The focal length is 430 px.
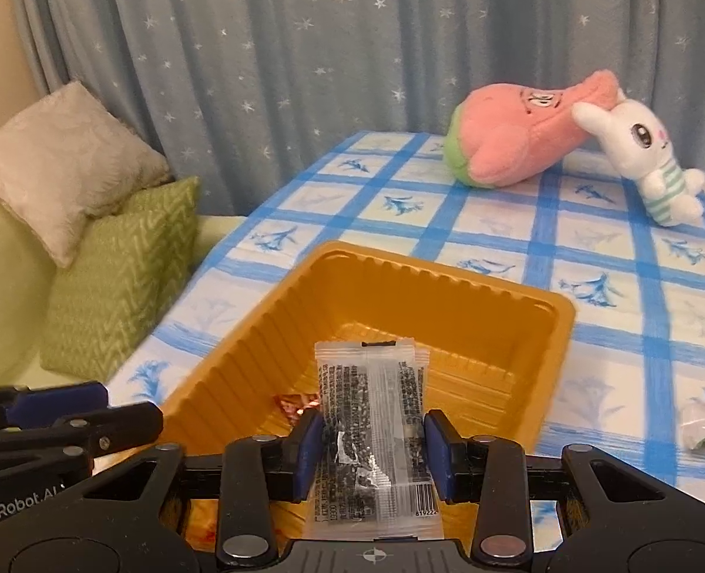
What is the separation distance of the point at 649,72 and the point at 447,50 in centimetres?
35.0

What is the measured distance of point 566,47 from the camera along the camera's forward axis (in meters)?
0.563

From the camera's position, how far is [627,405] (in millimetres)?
273

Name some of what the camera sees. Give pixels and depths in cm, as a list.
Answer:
- orange plastic tray (540, 355): 26.8 cm

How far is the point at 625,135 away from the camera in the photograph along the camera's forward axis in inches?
15.50

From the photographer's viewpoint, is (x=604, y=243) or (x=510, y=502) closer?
(x=510, y=502)

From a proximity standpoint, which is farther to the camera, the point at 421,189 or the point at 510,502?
the point at 421,189

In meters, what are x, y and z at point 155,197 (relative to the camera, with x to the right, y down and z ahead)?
(-0.459, -0.211, 0.939)

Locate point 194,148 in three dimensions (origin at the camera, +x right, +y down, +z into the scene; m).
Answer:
(-0.415, -0.365, 1.062)

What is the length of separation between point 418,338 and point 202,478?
0.939 ft

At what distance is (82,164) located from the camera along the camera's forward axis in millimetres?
893

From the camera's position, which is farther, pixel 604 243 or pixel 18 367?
pixel 18 367

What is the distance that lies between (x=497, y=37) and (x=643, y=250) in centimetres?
48.3

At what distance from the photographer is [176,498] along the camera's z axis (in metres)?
0.073

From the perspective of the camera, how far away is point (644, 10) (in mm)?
465

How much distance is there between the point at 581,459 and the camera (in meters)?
0.077

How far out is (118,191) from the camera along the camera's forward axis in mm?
965

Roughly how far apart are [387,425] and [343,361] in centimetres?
2.8
